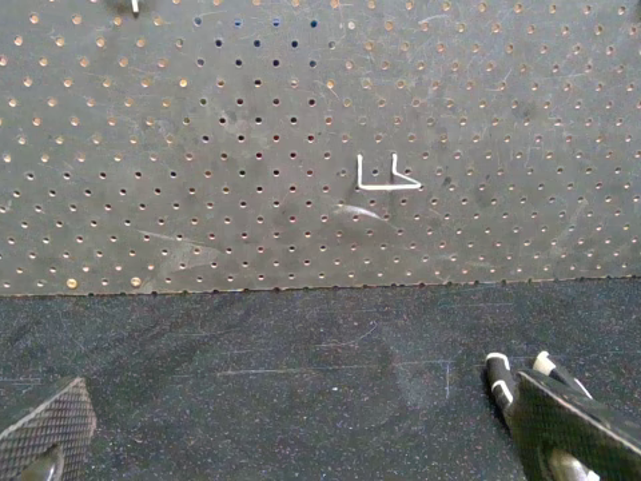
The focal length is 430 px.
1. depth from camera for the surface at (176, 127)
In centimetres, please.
30.9 centimetres.
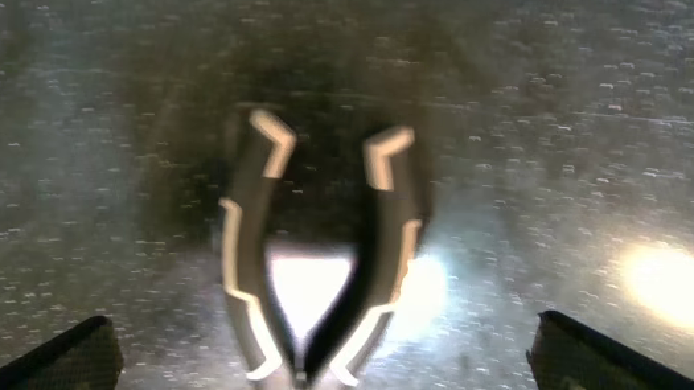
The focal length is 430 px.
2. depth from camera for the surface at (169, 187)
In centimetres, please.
12.7 centimetres.
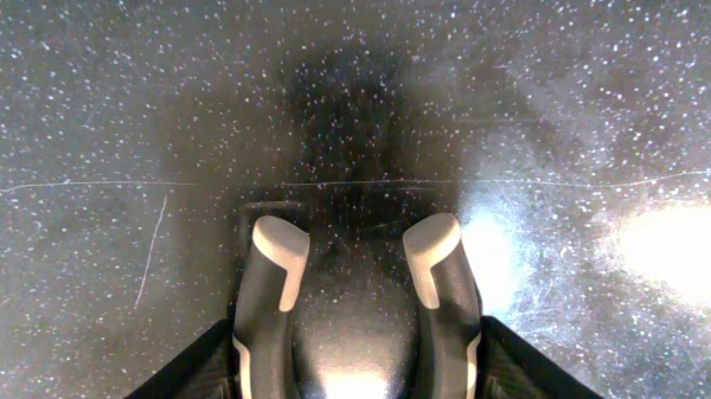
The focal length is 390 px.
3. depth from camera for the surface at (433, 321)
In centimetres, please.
8.3 centimetres.
